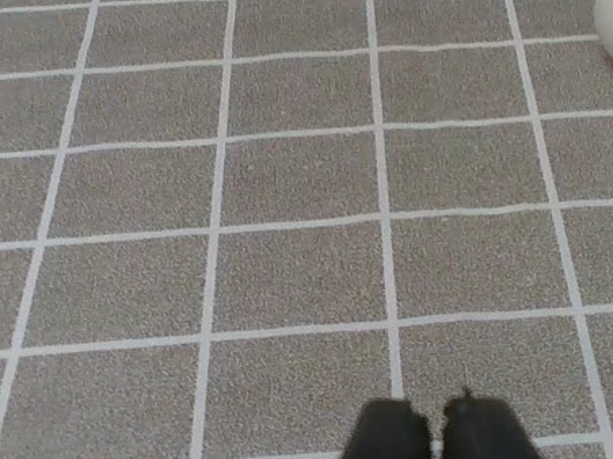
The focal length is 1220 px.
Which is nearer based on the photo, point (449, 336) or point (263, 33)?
point (449, 336)

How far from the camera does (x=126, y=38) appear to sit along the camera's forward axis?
0.404m

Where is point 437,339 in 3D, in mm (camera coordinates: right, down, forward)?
(33, 28, 306)

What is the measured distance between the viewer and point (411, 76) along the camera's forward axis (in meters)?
0.382

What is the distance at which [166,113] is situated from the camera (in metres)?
0.376

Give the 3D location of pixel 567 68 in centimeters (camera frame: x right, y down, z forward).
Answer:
(8.3, -5.1, 38.2)

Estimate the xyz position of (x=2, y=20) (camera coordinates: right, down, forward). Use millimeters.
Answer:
(-100, -69, 414)

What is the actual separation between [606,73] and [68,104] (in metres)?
0.167

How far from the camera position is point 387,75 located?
15.11 inches

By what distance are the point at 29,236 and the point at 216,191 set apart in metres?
0.052

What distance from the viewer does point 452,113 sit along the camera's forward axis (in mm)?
369

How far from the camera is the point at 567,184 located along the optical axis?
0.343 meters

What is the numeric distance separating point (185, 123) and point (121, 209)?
39 millimetres

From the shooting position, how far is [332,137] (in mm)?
363

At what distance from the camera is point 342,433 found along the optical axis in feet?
0.941

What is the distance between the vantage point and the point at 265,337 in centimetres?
30.9

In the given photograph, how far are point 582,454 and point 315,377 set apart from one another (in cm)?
6.6

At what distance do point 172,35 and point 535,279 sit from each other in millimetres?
154

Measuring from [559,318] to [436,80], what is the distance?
103mm
